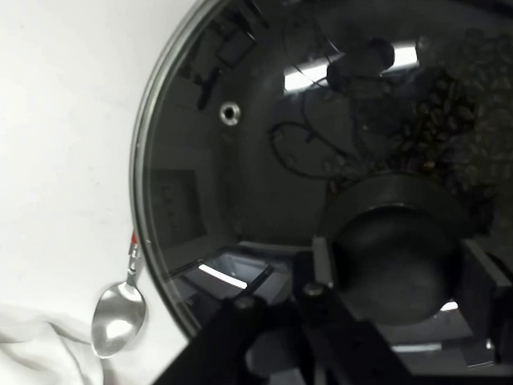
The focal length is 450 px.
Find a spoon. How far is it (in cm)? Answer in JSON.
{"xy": [121, 308], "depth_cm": 37.1}
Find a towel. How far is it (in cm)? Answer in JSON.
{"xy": [13, 378], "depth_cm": 38.4}
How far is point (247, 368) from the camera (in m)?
0.12
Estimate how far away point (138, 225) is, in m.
0.23
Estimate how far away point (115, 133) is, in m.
0.32
